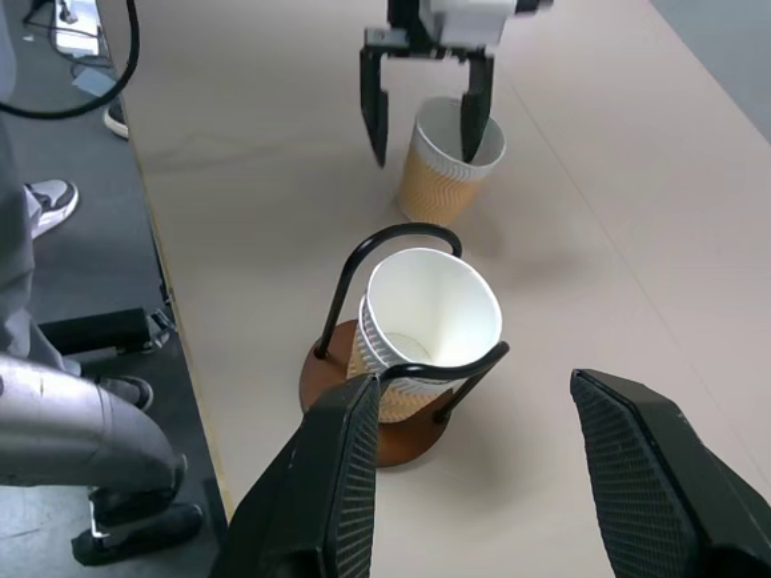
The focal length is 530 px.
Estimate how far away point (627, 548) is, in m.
0.078
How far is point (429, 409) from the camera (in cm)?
35.3
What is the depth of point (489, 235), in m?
0.463
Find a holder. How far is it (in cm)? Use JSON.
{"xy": [404, 440], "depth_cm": 34.0}
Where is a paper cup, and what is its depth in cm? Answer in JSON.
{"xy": [440, 187], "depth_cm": 40.6}
